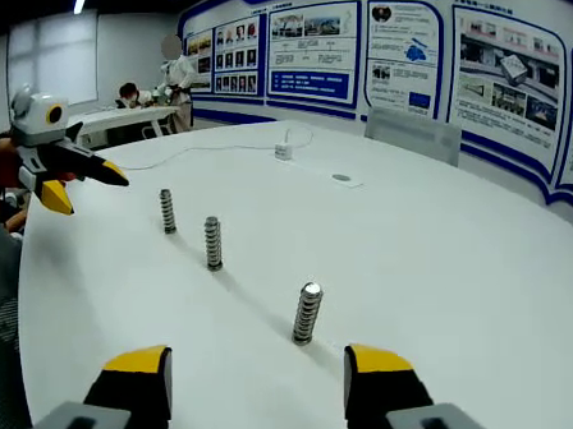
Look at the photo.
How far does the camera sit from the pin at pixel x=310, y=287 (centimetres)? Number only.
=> 17.8
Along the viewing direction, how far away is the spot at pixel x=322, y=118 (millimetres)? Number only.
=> 2567
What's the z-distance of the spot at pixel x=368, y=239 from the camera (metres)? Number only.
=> 0.353
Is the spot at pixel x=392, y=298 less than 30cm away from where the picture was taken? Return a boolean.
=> true
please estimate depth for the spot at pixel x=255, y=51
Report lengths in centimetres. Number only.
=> 283.9
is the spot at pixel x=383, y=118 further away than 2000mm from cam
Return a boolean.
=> false
